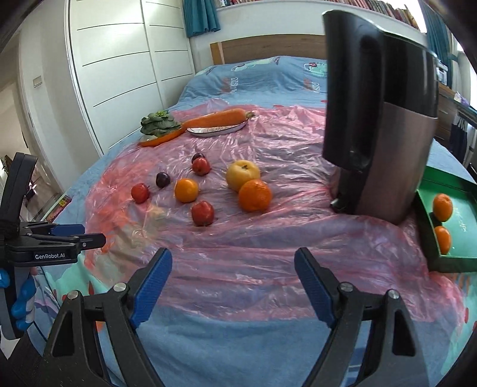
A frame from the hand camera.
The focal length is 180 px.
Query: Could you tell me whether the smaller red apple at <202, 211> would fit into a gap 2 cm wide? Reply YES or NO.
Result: NO
